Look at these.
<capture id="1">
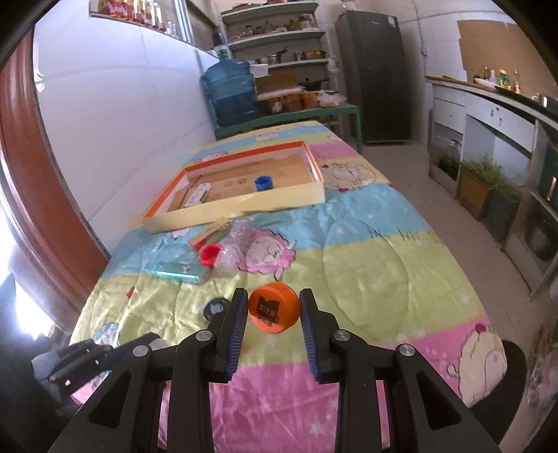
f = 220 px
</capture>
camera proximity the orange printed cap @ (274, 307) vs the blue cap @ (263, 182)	The orange printed cap.
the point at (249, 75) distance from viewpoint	36.2 inches.
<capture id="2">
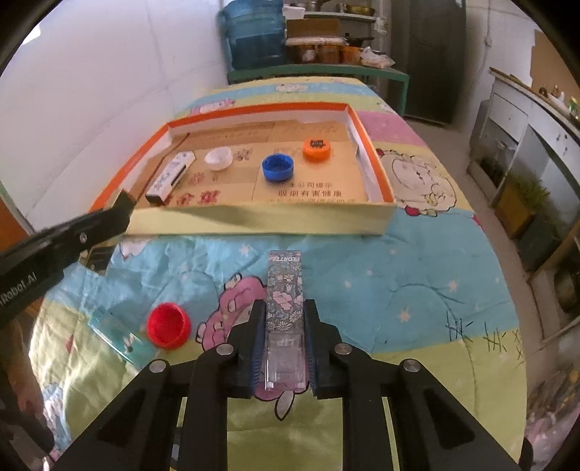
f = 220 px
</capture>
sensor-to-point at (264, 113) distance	11.6 inches.
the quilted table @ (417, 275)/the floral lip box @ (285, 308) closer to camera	The floral lip box.
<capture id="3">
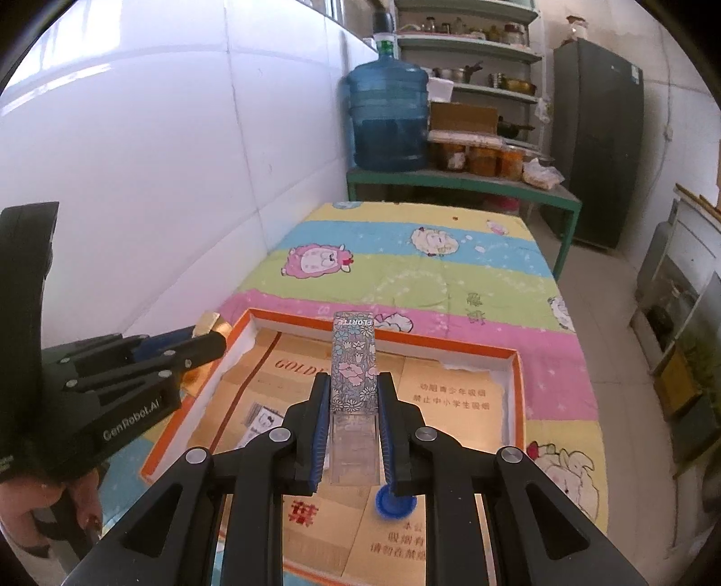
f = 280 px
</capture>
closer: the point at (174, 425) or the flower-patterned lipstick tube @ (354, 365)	The flower-patterned lipstick tube @ (354, 365).
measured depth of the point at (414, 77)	24.4 inches.
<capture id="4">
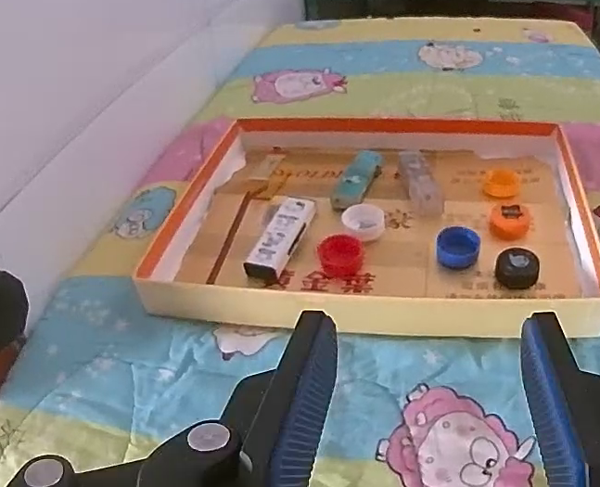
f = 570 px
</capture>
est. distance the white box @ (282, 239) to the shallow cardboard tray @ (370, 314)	4.0 inches.
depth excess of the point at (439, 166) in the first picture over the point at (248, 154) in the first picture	27.0 inches.
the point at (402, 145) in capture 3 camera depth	31.1 inches.
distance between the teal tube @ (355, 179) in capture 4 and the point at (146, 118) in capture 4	9.3 inches.
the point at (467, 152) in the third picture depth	30.3 inches.
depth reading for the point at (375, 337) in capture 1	5.7 inches.
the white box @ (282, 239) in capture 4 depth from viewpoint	16.1 inches.
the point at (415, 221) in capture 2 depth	6.7 inches.
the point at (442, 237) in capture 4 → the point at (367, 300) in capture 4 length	3.6 inches.
